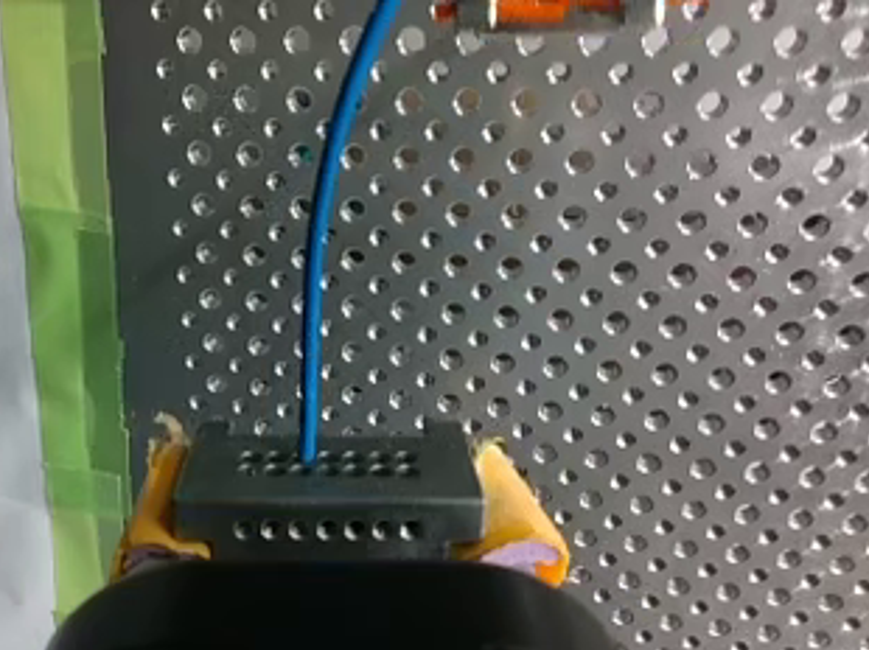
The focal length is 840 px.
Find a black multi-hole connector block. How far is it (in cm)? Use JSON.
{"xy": [382, 502], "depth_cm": 11.0}
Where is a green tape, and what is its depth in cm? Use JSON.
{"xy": [65, 189], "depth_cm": 34.1}
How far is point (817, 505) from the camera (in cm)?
33.4
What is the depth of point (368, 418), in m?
0.358
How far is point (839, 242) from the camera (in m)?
0.291
